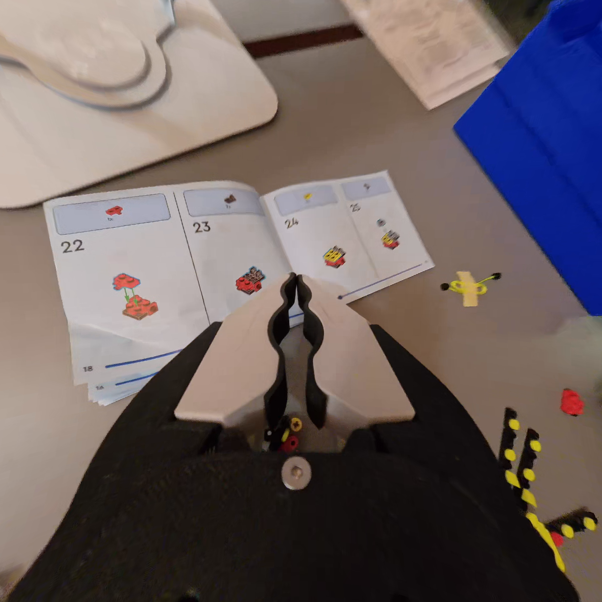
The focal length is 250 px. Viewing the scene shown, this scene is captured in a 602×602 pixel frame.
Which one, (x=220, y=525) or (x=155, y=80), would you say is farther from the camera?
(x=155, y=80)

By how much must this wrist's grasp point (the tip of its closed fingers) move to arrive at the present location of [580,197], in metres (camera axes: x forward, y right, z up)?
(0.084, 0.261, 0.083)

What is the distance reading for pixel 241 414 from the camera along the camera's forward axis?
0.065m

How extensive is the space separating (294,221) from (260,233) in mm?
35

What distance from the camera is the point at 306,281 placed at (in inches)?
4.90

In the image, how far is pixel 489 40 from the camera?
357 mm

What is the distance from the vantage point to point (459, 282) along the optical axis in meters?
0.236

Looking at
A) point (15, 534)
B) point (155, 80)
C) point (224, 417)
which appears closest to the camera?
point (224, 417)

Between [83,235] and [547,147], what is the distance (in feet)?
1.240

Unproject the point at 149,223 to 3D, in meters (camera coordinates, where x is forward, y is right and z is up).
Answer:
(0.145, -0.087, 0.044)

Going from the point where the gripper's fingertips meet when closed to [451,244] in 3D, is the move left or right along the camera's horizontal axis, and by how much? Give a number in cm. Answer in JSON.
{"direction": "right", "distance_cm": 14.7}

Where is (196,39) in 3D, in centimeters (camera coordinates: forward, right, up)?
(21.1, -8.7, 21.8)

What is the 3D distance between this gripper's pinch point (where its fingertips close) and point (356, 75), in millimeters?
255

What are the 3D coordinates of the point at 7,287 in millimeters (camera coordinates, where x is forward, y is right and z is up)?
(141, -164, 8)

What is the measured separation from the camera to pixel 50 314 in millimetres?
144

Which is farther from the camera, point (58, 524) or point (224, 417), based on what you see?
point (58, 524)

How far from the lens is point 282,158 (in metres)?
0.214

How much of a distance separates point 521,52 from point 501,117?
0.154 feet

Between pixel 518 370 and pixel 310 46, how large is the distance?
374mm

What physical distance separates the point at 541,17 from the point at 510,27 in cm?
36.4

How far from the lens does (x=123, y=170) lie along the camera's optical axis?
0.560 feet

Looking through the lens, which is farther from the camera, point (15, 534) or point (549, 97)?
point (549, 97)

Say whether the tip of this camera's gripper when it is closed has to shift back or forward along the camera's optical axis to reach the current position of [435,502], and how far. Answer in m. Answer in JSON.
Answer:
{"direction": "back", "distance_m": 0.106}

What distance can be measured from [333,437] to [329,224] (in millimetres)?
158

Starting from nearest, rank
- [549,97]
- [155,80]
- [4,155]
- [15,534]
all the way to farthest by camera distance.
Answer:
[15,534] → [4,155] → [155,80] → [549,97]

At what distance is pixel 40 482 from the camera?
0.126 meters

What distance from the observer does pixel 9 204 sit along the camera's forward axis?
0.147 m
